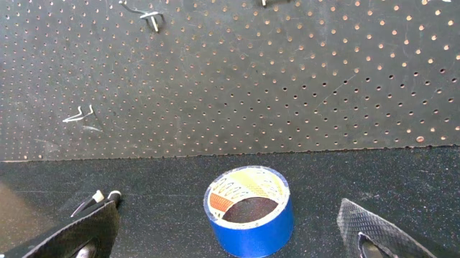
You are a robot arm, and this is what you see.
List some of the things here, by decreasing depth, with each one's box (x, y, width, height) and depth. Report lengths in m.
black pegboard: [0, 0, 460, 161]; 0.410 m
metal pegboard hook: [119, 1, 45, 31]; 0.330 m
blue tape roll: [204, 166, 90, 91]; 0.220 m

